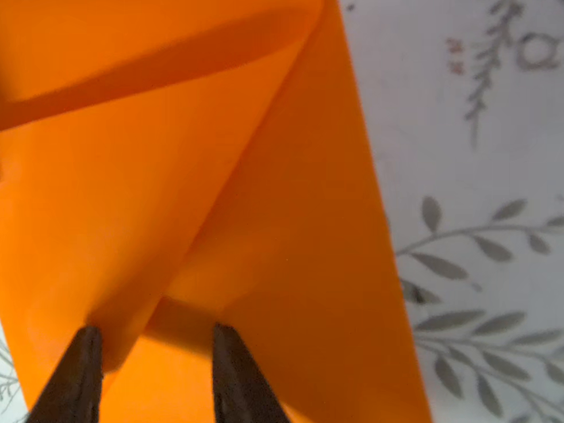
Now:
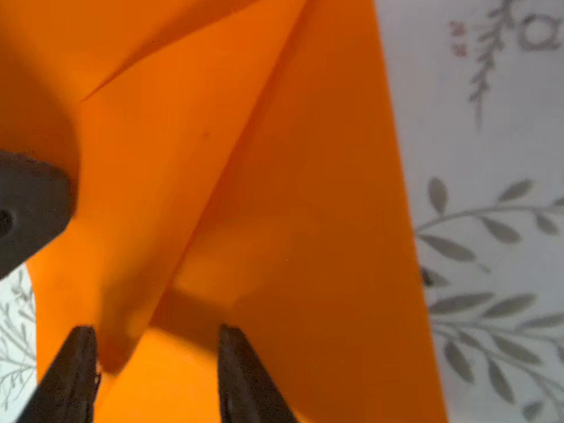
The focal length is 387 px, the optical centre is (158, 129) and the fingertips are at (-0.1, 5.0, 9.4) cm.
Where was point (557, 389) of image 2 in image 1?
[544, 404]
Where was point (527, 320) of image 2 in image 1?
[517, 337]
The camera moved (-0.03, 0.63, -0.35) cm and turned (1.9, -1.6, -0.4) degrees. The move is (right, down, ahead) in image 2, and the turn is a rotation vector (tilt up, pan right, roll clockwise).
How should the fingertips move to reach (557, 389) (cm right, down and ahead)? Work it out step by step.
Same point in image 1: (544, 404)
Lens distortion: small
Without the rotation = (544, 404) rotated by (-1.9, 1.6, 0.4) degrees = (574, 435)
Disparity in y = 435 - 389 = 46 px
Pixels from centre = 435 - 129 = 306 px
Depth = (focal length * move down - pixels from centre * move ahead) / disparity = (387 * 0.63 - 306 * (-0.35)) / 46 = (243.81 - (-107.1)) / 46 = 350.91 / 46 = 7.6 cm
Right of the camera ≈ 7.9 cm
Down from the camera ≈ 4.8 cm
Offset = (right, down, depth) - fingertips = (7.9, 4.8, 7.6) - (-0.1, 5.0, 9.4) = (8.0, -0.2, -1.8) cm
Is that point where the fingertips would close? no
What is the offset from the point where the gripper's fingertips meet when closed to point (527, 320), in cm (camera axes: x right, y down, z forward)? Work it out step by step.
Same point in image 1: (517, 337)
Lens distortion: small
Without the rotation = (517, 337) rotated by (-1.9, 1.6, 0.4) degrees = (543, 363)
Disparity in y = 363 - 320 = 43 px
Pixels from centre = 363 - 129 = 234 px
Depth = (focal length * move down - pixels from centre * move ahead) / disparity = (387 * 0.63 - 234 * (-0.35)) / 43 = (243.81 - (-81.9)) / 43 = 325.71 / 43 = 7.6 cm
Right of the camera ≈ 7.3 cm
Down from the camera ≈ 3.5 cm
Offset = (right, down, depth) - fingertips = (7.3, 3.5, 7.6) - (-0.1, 5.0, 9.4) = (7.4, -1.5, -1.8) cm
Is that point where the fingertips would close? no
